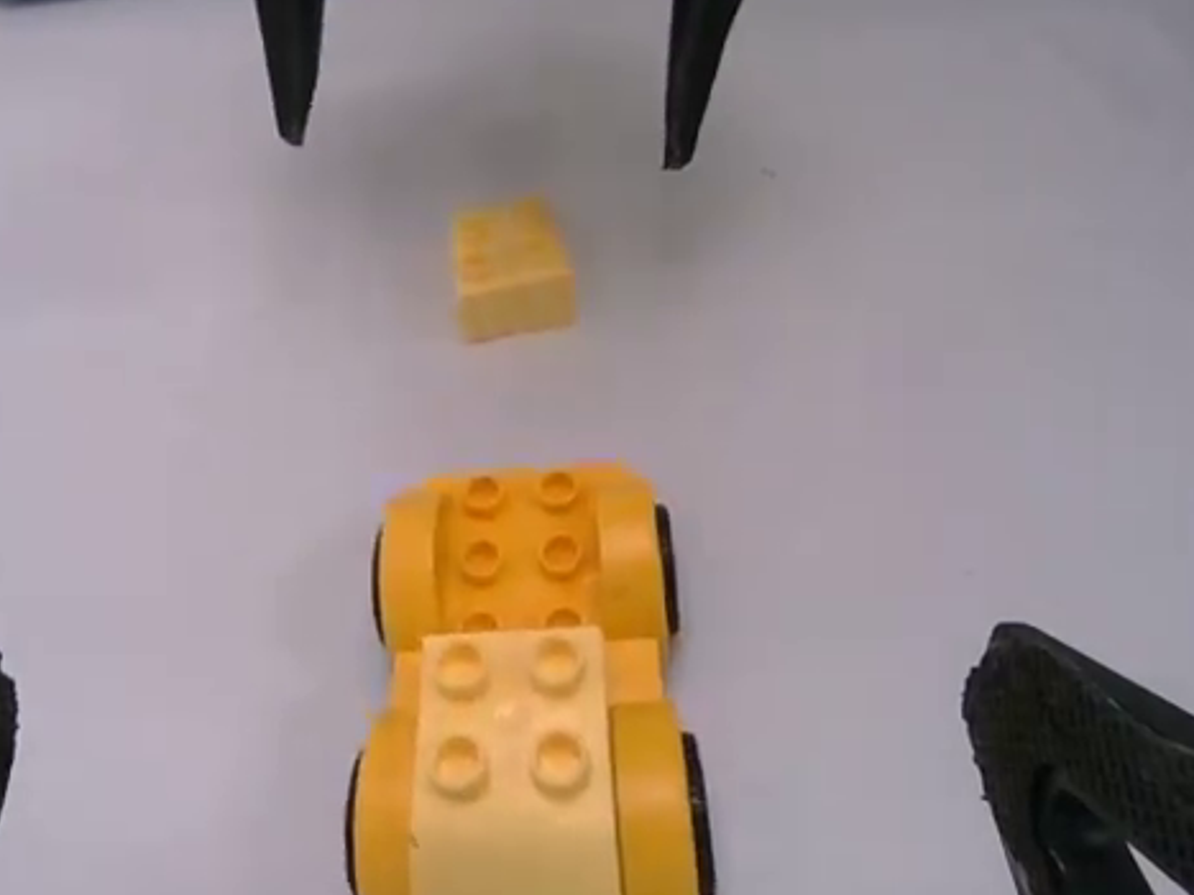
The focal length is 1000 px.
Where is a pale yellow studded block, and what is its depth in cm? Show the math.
Pixel: (512, 758)
Endpoints: (415, 784), (609, 774)
Apparent size = √((609 − 415)² + (784 − 774)²) = 194 px
Actual size ≈ 3.1 cm
Distance = focal length × actual size ÷ apparent size = 1000 × 3.1 ÷ 194 = 16.0 cm
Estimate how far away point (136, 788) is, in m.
0.20
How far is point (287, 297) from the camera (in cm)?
30.2
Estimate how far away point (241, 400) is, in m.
0.28
